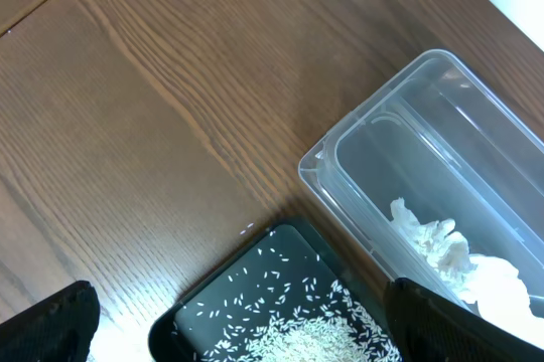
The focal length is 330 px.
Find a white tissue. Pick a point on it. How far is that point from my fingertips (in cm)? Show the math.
Where the fingertips would meet: at (235, 297), depth ≈ 9.5 cm
White tissue: at (480, 276), depth ≈ 29.7 cm
Forward = object depth - fingertip depth = 29.7 - 9.5 = 20.2 cm
Right of the fingertips ≈ 22.2 cm
Down from the fingertips ≈ 5.3 cm
Distance = √(forward² + right² + down²) = √(20.2² + 22.2² + 5.3²) = 30.5 cm
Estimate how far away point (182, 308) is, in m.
0.33
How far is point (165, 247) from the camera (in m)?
0.35
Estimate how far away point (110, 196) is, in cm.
35.3
